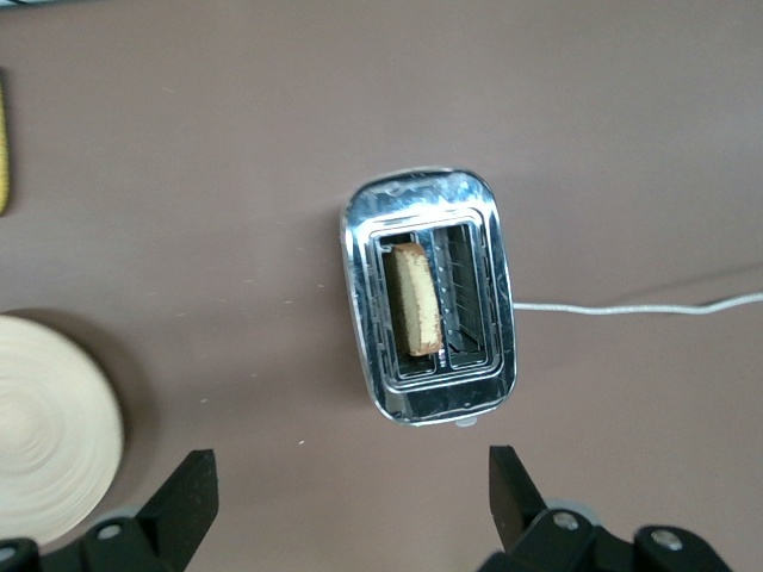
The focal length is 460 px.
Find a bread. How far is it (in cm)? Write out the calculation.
Pixel: (422, 334)
Edges: (410, 244), (421, 355)
Size in the image = √((421 - 410)² + (355 - 244)²) = 112 px
True size ≈ 10.0 cm
Distance from the camera = focal length × true size / size in the image = 460 × 10.0 / 112 = 41.1 cm
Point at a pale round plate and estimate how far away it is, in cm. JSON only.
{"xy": [62, 435], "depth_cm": 57.1}
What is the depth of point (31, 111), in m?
0.561
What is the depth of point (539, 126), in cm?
60.7
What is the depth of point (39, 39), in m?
0.553
